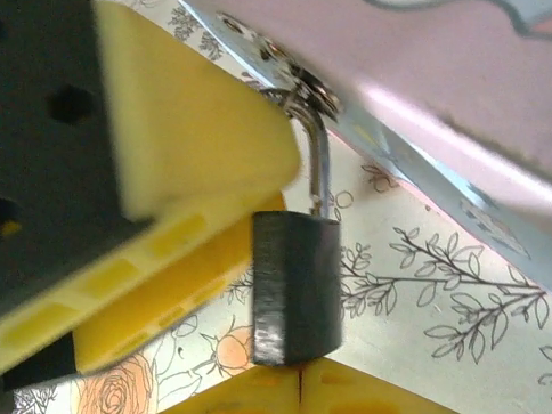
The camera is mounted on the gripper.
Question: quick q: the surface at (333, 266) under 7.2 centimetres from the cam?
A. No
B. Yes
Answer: A

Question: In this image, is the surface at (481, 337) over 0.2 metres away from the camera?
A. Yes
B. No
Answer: B

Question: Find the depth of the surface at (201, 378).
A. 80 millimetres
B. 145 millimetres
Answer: B

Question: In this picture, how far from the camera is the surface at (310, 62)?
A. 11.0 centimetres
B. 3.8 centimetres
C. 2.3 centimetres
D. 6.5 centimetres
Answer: D

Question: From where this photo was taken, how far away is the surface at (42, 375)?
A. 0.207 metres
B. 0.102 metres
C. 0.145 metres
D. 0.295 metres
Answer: B

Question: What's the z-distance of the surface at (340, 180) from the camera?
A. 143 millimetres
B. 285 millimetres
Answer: A

